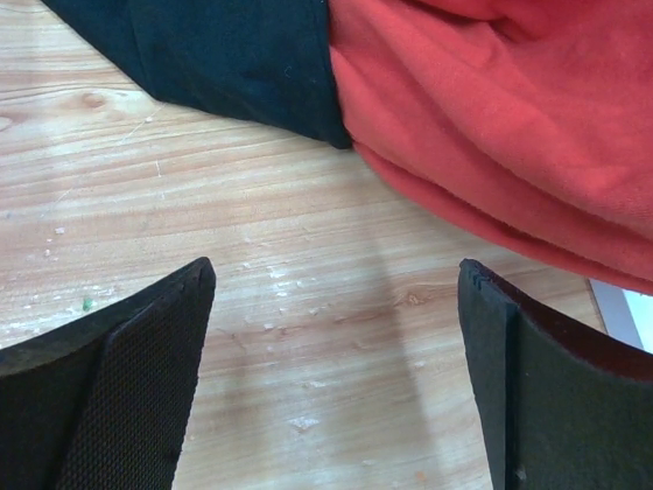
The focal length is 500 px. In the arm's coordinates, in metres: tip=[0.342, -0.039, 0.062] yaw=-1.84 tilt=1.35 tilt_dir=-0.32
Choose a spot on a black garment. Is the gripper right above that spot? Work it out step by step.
Black garment: pixel (205, 23)
Where the gripper would land: (315, 317)
Gap right in the picture ≈ -0.051 m
Gap up in the picture ≈ 0.094 m
Picture right, in the arm's axes = (cos(yaw), sin(yaw)) = (cos(-1.84), sin(-1.84)) = (-0.266, -0.964)
Picture up, in the arm's axes = (-sin(yaw), cos(yaw)) = (0.964, -0.266)
Move = gap right · picture right + gap up · picture up = -0.051 · (-0.266, -0.964) + 0.094 · (0.964, -0.266) = (0.104, 0.024) m
Goal = tip + move = (0.342, -0.039) + (0.104, 0.024) = (0.446, -0.015) m
Length of the move = √(0.104² + 0.024²) = 0.107 m
Lined up (within 0.02 m)? 0.107 ≥ 0.02, so no
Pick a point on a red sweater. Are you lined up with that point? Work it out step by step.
Red sweater: pixel (613, 105)
Where the gripper would land: (315, 317)
Gap right in the picture ≈ 0.095 m
Gap up in the picture ≈ 0.062 m
Picture right, in the arm's axes = (cos(yaw), sin(yaw)) = (cos(-1.84), sin(-1.84)) = (-0.266, -0.964)
Picture up, in the arm's axes = (-sin(yaw), cos(yaw)) = (0.964, -0.266)
Move = gap right · picture right + gap up · picture up = 0.095 · (-0.266, -0.964) + 0.062 · (0.964, -0.266) = (0.034, -0.108) m
Goal = tip + move = (0.342, -0.039) + (0.034, -0.108) = (0.376, -0.147) m
Length of the move = √(0.034² + (-0.108)²) = 0.113 m
Lined up (within 0.02 m)? 0.113 ≥ 0.02, so no
